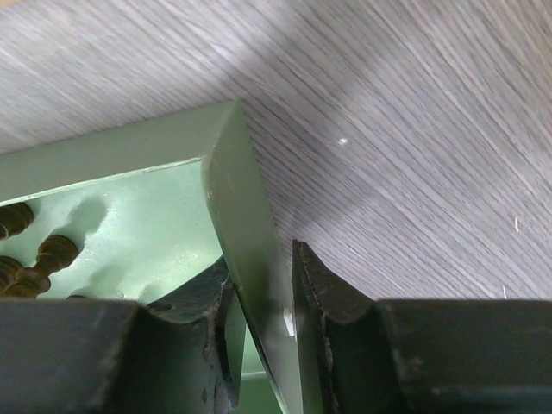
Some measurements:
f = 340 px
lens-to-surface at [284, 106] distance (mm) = 132
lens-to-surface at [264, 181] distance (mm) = 150
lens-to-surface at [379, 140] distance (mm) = 138
